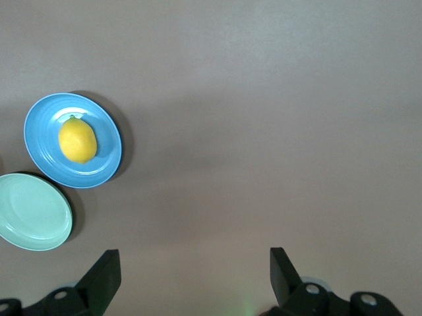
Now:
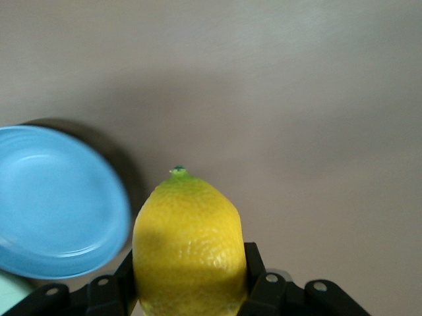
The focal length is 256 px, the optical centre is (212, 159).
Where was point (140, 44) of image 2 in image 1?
[127, 48]
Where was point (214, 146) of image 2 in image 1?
[171, 108]
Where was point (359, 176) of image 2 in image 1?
[263, 128]
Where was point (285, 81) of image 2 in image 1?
[209, 68]
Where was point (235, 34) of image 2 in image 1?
[178, 42]
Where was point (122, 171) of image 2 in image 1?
[118, 123]
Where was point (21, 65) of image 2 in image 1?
[64, 61]
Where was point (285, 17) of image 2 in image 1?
[206, 31]
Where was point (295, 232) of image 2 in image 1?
[226, 167]
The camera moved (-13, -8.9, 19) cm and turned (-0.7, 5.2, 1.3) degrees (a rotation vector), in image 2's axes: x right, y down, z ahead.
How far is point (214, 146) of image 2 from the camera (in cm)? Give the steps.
Match in image 1: (171, 108)
Lens distortion: small
With the camera's turn undone = (171, 108) rotated by (0.7, -5.2, -1.3) degrees = (145, 105)
Disparity in x = 145 - 214 = -69 px
Pixels from centre = 145 - 212 = -67 px
Depth = (focal length × move right - pixels from centre × move ahead) / disparity = (256 × (-13) - (-67) × 19) / (-69) = (-3328 - (-1273)) / (-69) = -2055 / (-69) = 29.8 cm
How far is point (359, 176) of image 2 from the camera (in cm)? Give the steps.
Match in image 1: (263, 128)
Lens distortion: small
With the camera's turn undone = (263, 128) rotated by (0.7, -5.2, -1.3) degrees = (239, 124)
Disparity in x = 239 - 359 = -120 px
Pixels from centre = 239 - 212 = 27 px
Depth = (focal length × move right - pixels from centre × move ahead) / disparity = (256 × (-13) - 27 × 19) / (-120) = (-3328 - 513) / (-120) = -3841 / (-120) = 32.0 cm
